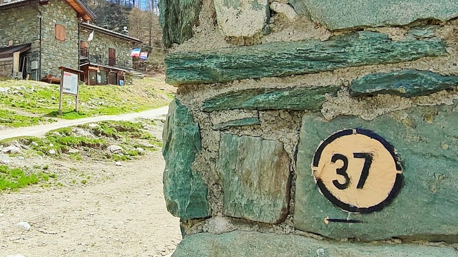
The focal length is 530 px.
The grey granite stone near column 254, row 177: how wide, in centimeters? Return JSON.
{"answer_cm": 11.4}

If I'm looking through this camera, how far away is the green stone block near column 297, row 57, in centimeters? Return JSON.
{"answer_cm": 87.6}

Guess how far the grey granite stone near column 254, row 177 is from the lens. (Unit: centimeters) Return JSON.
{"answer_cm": 87.6}

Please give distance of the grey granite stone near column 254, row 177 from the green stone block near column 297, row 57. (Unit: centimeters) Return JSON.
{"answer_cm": 21.1}

